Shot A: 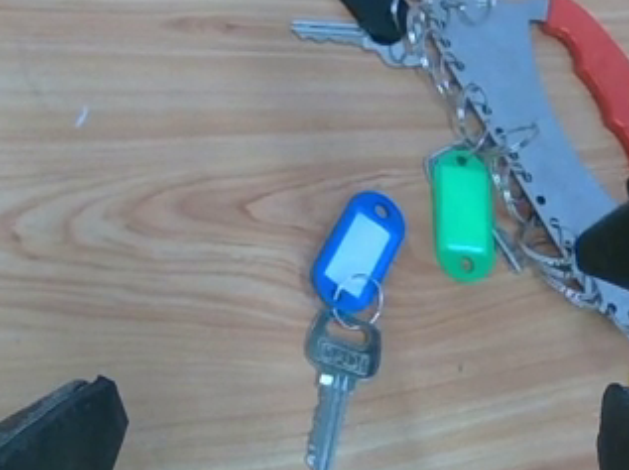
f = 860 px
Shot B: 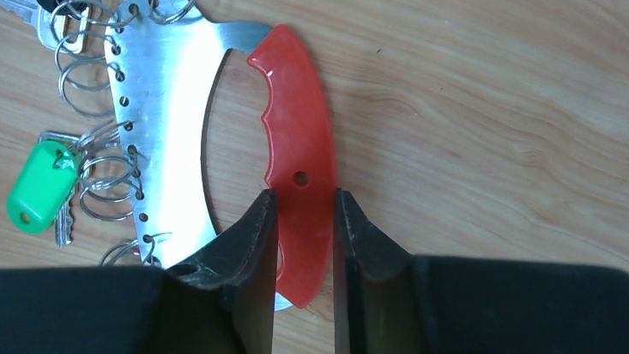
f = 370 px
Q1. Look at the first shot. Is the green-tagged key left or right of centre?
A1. Right.

